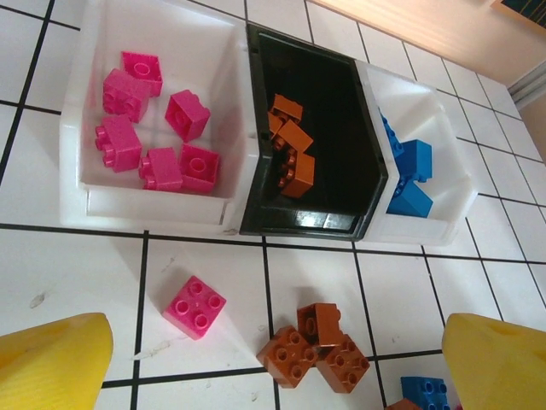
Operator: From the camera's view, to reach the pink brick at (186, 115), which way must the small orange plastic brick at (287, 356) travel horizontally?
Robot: Left.
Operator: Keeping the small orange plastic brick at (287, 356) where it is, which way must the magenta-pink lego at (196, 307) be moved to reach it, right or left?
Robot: Right.
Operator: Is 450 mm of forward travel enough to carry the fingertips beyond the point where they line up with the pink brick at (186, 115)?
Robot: Yes.
